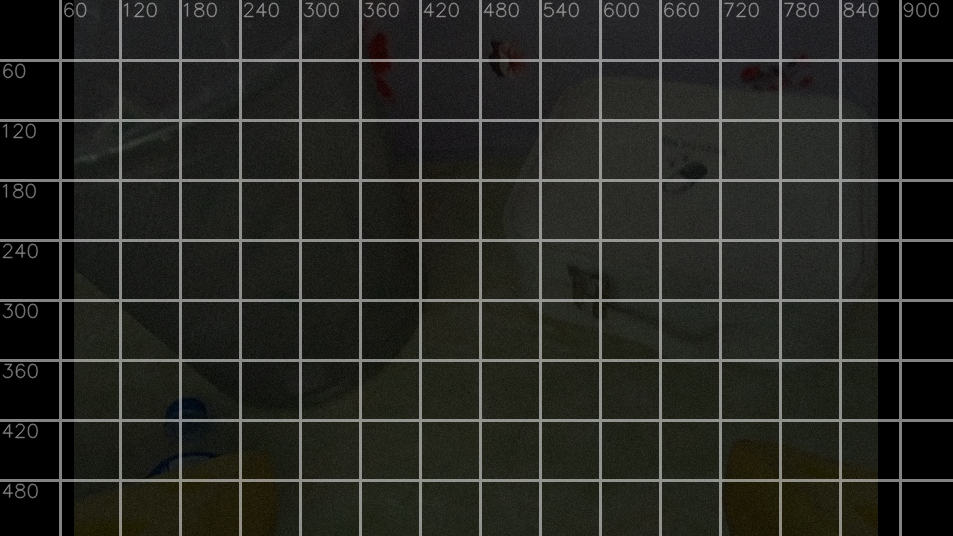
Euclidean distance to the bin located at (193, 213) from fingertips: 26 centimetres
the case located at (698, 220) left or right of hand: Right
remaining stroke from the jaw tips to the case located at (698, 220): 33 centimetres
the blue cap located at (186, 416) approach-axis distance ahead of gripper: 29 centimetres
